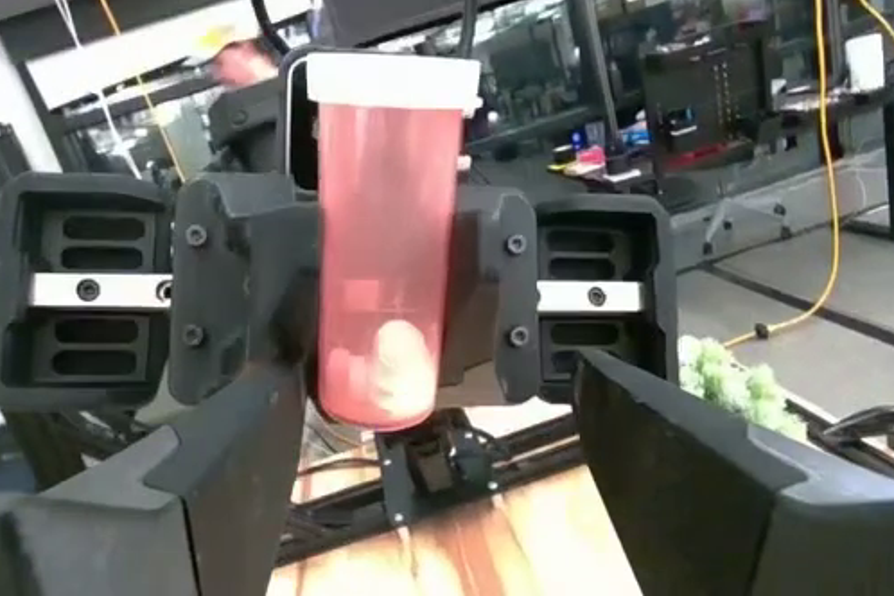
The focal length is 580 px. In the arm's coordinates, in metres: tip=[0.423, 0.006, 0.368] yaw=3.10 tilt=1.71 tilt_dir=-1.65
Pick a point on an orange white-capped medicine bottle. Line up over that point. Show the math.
Orange white-capped medicine bottle: pixel (379, 239)
Going straight down, the gripper lands at: (447, 370)
Gap right in the picture ≈ -0.005 m
Gap up in the picture ≈ -0.004 m
Picture right, in the arm's axes = (cos(yaw), sin(yaw)) = (cos(3.10), sin(3.10)) = (-0.999, 0.042)
Picture up, in the arm's axes = (-sin(yaw), cos(yaw)) = (-0.042, -0.999)
Move = gap right * picture right + gap up * picture up = -0.005 * (-0.999, 0.042) + (-0.004) * (-0.042, -0.999) = (0.005, 0.004) m
Goal = tip + move = (0.423, 0.006) + (0.005, 0.004) = (0.428, 0.010) m
Length of the move = sqrt(0.005^2 + 0.004^2) = 0.006 m
Already lined up (within 0.02 m)? 0.006 < 0.02, so yes
